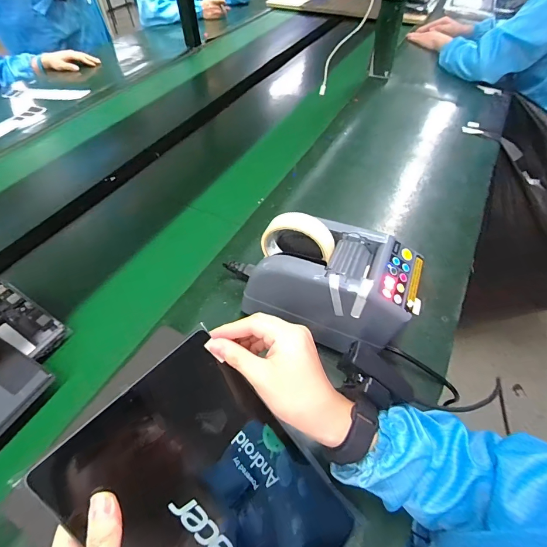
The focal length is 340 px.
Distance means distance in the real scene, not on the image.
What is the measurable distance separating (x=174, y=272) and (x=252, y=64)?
1.592 m

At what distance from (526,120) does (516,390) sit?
858 mm

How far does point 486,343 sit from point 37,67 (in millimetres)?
1842

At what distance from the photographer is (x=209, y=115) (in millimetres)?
898

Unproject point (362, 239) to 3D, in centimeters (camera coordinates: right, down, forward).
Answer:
(11.3, -4.3, 44.0)

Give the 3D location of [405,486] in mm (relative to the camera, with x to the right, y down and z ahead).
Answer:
(118, 191, 308)

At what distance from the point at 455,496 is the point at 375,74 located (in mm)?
1100

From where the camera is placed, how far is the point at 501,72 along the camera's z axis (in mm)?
1042

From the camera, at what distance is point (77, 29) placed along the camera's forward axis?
4.306ft

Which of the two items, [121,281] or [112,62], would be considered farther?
[112,62]

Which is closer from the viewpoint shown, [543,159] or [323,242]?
[323,242]

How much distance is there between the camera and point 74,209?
27.20 inches

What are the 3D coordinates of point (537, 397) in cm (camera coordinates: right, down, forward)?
(86.8, 40.9, 113.4)

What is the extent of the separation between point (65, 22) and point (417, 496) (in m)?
1.740

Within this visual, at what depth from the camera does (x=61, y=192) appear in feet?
3.956

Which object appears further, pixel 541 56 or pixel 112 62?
pixel 112 62

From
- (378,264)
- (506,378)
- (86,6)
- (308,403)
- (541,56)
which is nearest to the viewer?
(308,403)

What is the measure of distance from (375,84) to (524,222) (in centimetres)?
58.3

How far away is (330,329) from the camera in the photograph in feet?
1.457

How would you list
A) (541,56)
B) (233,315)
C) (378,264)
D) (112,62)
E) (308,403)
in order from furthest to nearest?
(112,62), (541,56), (233,315), (378,264), (308,403)

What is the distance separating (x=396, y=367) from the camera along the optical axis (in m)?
0.473

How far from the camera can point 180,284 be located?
1.951ft

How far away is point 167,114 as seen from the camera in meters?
1.327
